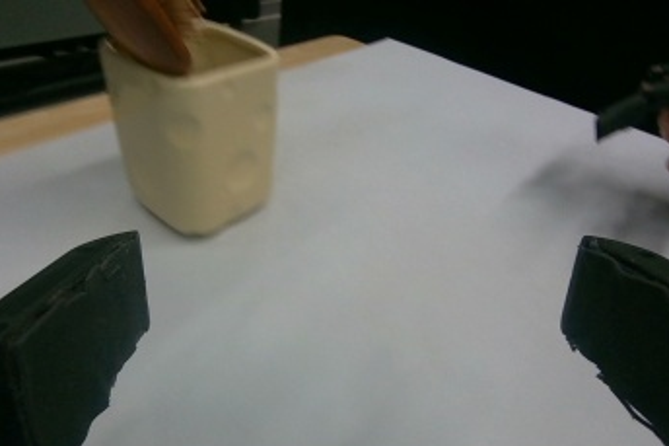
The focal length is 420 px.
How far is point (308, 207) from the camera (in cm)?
32.4
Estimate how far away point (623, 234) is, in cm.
34.6
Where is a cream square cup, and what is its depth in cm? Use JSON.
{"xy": [195, 119], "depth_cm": 22.1}
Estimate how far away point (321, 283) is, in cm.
26.8
